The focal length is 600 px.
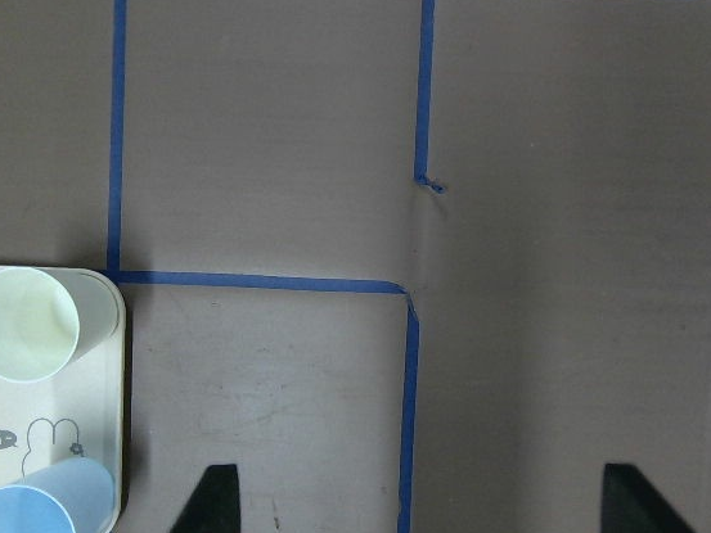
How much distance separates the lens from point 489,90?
1.513ft

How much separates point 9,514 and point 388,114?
0.41 meters

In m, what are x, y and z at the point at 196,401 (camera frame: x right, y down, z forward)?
(-0.128, 0.108, 0.486)

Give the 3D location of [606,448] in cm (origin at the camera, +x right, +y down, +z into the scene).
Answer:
(20.0, 14.6, 47.0)

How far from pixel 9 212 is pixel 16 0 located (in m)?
0.17

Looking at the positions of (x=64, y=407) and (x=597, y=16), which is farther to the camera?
(x=64, y=407)

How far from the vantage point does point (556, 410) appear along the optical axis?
1.544ft

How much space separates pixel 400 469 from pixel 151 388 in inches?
8.30

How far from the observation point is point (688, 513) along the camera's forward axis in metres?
0.47

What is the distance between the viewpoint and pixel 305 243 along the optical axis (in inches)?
18.67

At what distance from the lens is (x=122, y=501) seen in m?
0.49

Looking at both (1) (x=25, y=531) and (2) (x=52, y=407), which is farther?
(2) (x=52, y=407)

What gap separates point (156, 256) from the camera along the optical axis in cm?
48.1

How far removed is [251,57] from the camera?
46.9cm

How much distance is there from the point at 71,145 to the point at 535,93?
14.47 inches

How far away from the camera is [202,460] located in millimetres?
488

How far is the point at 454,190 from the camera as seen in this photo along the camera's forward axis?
46.6 cm

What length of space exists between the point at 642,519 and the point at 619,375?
37.7cm

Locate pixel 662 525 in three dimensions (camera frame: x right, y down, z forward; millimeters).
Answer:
(60, 51, 115)

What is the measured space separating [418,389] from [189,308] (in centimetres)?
19.4
